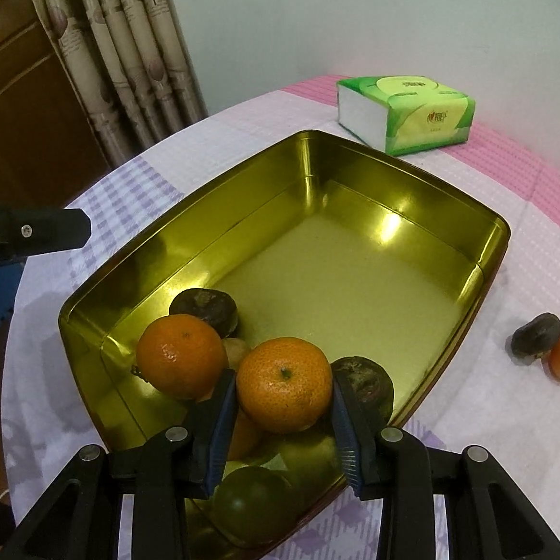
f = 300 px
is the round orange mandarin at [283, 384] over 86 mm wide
No

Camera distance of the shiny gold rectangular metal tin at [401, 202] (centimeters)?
Depth: 19.9 cm.

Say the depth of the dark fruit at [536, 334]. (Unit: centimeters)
I'd estimate 12.3 cm.

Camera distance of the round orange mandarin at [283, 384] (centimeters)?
It's roughly 10.2 cm from the lens.

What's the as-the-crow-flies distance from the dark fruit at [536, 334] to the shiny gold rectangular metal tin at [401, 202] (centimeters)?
They're about 13.3 cm apart.

